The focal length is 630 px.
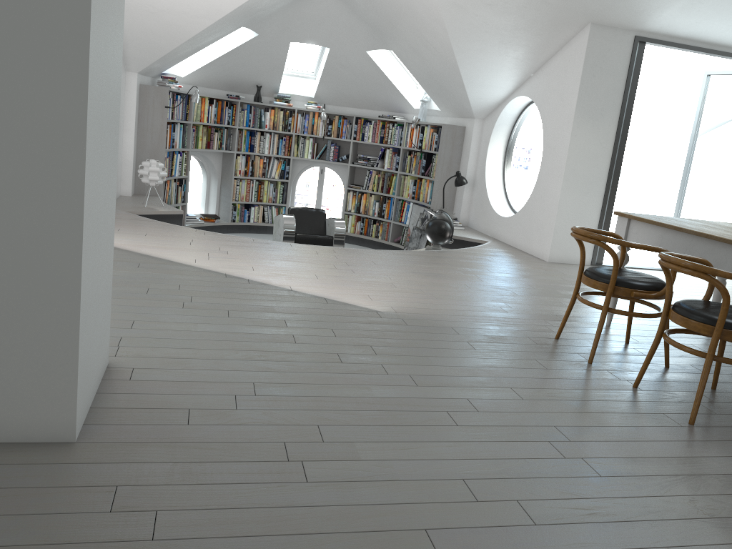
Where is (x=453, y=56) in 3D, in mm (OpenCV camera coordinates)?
(971, -2211, 7027)

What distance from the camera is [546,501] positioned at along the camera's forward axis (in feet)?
6.91

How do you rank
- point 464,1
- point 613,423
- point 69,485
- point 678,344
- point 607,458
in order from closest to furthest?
point 69,485 → point 607,458 → point 613,423 → point 678,344 → point 464,1

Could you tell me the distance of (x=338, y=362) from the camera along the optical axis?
3119 mm

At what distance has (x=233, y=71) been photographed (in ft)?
30.5

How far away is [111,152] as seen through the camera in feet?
8.00

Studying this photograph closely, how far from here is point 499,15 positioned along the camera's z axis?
6.22 metres

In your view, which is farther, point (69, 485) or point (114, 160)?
point (114, 160)

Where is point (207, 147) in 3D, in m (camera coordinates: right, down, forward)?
(-2.35, -1.60, 9.39)

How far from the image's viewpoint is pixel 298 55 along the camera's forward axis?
2243cm

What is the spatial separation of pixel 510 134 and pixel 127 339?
6.45 meters

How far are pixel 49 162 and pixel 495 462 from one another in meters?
1.81

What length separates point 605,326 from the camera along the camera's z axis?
443cm

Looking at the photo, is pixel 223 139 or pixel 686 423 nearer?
pixel 686 423

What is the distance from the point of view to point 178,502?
1.85 m

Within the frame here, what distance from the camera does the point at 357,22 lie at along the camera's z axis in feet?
27.5

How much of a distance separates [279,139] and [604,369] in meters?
7.56

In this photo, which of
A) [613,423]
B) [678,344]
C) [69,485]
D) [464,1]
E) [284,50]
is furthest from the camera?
[284,50]

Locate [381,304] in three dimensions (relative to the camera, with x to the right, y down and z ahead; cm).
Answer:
(10, 33, 427)

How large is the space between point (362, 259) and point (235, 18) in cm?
319

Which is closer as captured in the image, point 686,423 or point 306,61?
point 686,423

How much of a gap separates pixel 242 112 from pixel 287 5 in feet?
6.97

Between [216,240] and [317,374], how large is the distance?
309cm
